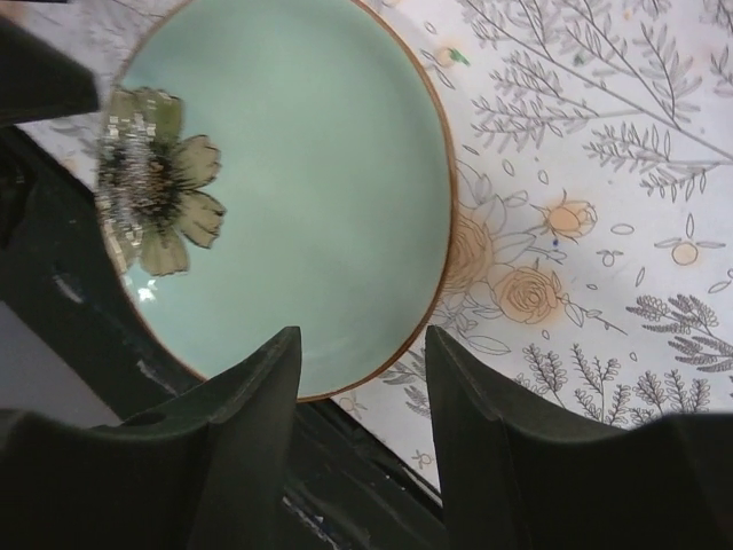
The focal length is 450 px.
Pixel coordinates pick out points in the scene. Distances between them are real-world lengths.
- point (372, 485) to point (428, 347) dist: 154 mm
- farthest of point (301, 301) and point (331, 25): point (301, 301)
- point (144, 237) to point (301, 301) dist: 102 mm
- shallower of point (544, 54) and point (372, 485): point (544, 54)
- point (323, 264) z distance from camera: 220 mm
- depth of point (144, 237): 253 mm
- line length point (544, 54) to point (331, 25): 91 mm
- point (428, 347) distance to camera: 143 mm
